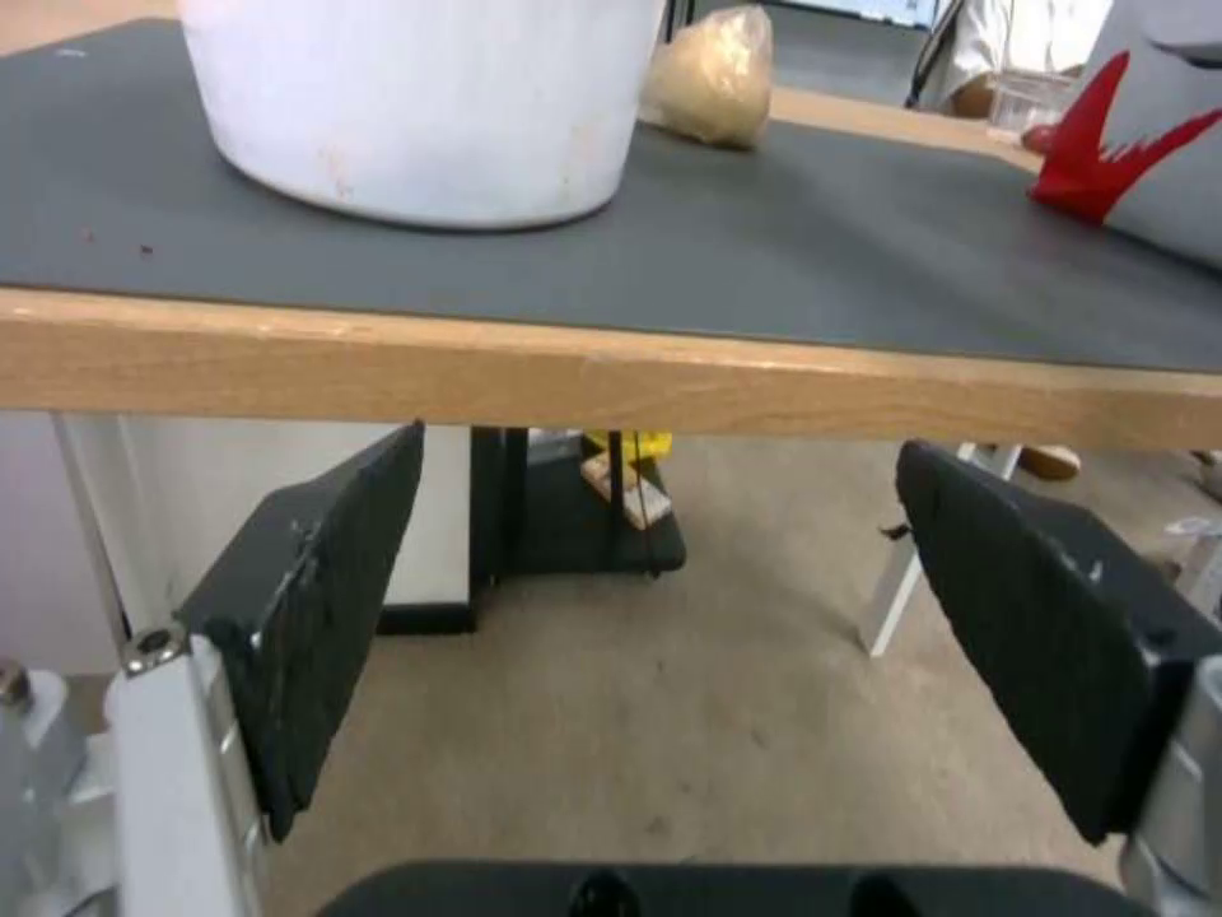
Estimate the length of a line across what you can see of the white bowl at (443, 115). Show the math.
True size ≈ 18.6 cm
Opposite edges: (206, 115), (637, 115)
Apparent size = 637 - 206 = 431 px
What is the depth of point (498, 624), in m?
1.157
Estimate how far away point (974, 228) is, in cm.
41.0
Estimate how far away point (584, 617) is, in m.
1.204
